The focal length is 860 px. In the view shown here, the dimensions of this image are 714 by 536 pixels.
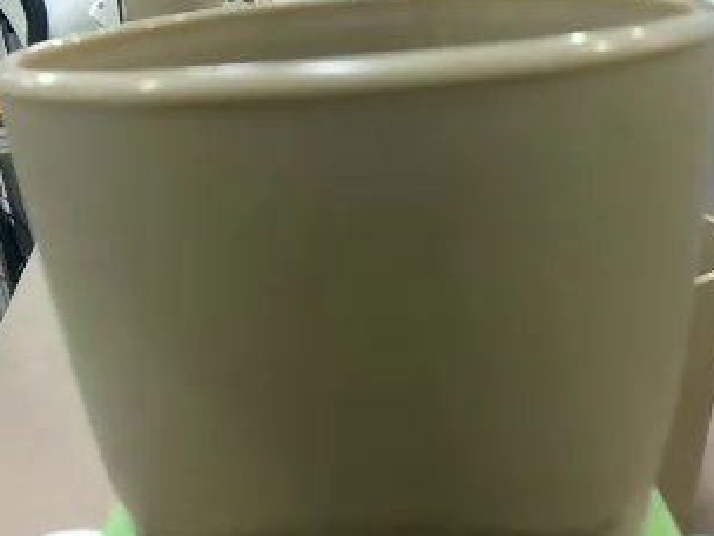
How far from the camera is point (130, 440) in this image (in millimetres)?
79

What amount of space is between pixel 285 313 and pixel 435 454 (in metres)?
0.018

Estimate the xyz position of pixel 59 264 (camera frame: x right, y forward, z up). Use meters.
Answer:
(-0.026, 0.072, 0.000)

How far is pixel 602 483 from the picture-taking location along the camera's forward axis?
0.078m

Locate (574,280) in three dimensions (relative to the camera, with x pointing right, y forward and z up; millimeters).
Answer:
(17, 65, -1)

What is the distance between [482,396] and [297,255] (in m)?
0.019

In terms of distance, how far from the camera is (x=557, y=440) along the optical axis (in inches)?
2.84

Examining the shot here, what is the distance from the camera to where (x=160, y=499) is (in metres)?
0.080

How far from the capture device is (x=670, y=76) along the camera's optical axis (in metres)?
0.062

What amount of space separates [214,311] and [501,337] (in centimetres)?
2.2

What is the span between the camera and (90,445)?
542 millimetres

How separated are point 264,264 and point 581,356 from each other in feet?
0.089

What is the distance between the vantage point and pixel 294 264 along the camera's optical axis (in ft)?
0.201

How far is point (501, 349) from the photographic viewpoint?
0.215 ft

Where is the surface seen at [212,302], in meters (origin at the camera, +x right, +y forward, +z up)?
(-0.011, 0.064, -0.003)

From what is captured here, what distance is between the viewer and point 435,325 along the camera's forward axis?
0.064 meters
